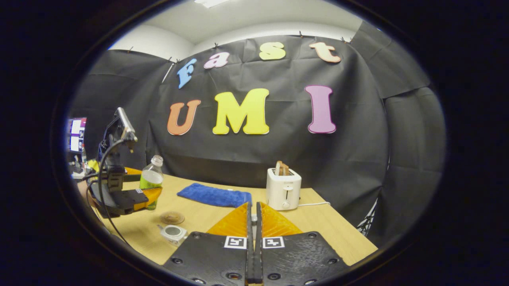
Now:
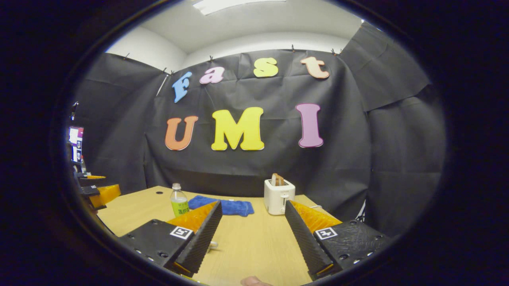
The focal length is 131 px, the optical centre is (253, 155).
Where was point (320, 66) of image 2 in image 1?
[331, 51]
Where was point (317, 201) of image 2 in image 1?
[325, 197]
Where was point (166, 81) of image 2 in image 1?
[171, 69]
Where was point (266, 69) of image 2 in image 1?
[273, 52]
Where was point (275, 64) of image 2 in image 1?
[282, 48]
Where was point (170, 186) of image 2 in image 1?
[170, 173]
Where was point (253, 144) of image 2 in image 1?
[256, 128]
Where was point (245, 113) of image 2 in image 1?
[249, 94]
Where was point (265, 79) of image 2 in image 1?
[271, 61]
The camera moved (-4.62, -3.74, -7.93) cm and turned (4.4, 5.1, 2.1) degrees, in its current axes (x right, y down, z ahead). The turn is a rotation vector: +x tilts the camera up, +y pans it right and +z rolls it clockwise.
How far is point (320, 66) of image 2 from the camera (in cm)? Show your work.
Match in image 1: (331, 51)
Lens distortion: too large to triangulate
Depth by eye ≈ 66.6 cm
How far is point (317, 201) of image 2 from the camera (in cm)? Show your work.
Match in image 1: (325, 197)
Lens distortion: too large to triangulate
Depth by eye ≈ 72.2 cm
